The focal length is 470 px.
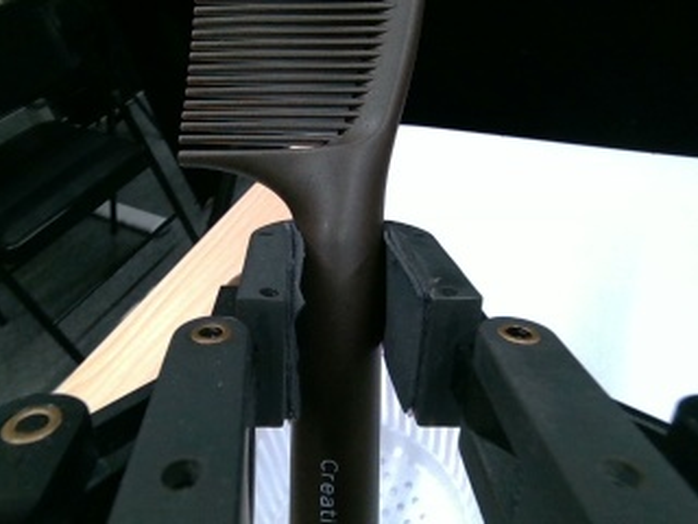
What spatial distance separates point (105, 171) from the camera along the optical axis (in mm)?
955

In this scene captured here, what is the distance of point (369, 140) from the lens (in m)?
0.10

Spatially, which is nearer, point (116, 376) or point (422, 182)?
point (116, 376)

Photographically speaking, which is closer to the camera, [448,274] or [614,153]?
[448,274]

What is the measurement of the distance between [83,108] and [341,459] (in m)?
1.78

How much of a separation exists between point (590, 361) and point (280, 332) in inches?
10.51

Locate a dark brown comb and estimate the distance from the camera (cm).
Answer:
(339, 219), 9.9 cm

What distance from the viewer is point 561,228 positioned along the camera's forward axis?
37.8 cm

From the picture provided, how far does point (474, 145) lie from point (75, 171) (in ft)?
2.82

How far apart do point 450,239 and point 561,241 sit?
0.08 meters

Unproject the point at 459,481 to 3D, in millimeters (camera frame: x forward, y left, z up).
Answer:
(245, -55, -111)

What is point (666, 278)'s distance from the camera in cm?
33.4

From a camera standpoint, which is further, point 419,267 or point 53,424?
point 419,267

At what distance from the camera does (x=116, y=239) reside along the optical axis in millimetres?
1464

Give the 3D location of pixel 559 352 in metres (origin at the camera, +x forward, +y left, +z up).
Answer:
(0.072, -0.031, -0.013)

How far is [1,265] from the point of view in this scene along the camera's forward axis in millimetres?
862

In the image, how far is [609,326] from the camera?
309mm

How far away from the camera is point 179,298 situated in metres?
0.39
